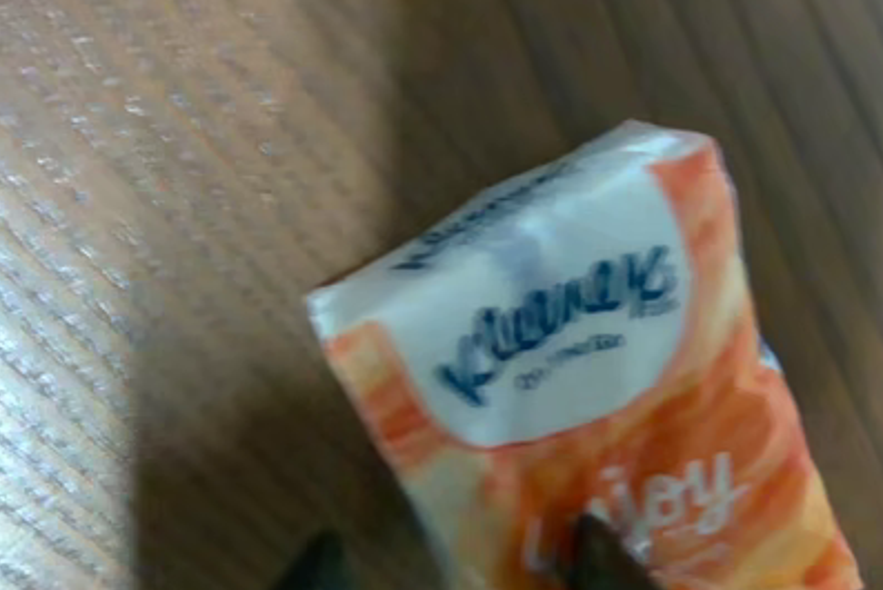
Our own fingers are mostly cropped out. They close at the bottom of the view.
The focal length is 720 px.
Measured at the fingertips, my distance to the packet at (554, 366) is 4 cm.
